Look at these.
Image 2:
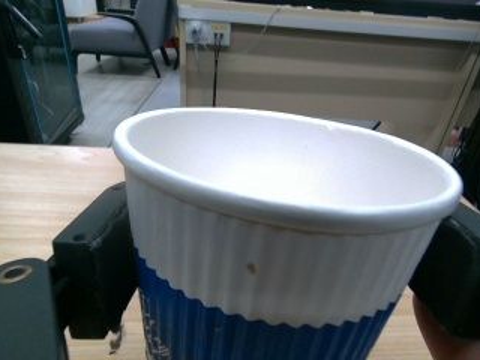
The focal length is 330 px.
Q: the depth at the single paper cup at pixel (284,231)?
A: It's about 0.05 m away.
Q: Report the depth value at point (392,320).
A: Estimated at 0.17 m.
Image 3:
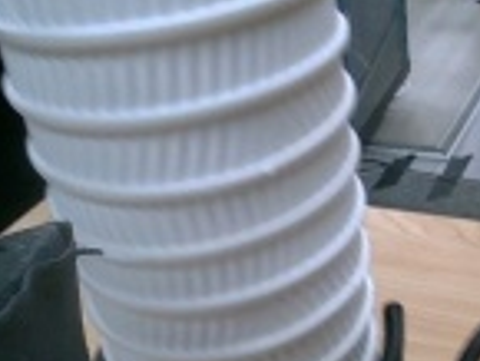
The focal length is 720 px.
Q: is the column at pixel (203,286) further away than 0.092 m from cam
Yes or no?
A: Yes
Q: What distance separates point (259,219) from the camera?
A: The depth is 0.15 m.
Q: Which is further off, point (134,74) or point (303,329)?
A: Point (303,329) is farther.
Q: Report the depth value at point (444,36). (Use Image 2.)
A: Looks like 1.24 m.
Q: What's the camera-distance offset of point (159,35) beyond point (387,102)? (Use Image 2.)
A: It's 1.63 m deeper.
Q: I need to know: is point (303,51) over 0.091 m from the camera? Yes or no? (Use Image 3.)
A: Yes
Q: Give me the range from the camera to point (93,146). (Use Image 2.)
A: Maybe 1.75 m.
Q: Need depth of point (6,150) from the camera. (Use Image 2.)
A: Roughly 0.31 m.
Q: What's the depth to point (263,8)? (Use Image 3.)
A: Approximately 0.14 m.
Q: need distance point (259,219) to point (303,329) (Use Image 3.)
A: It's about 0.03 m.
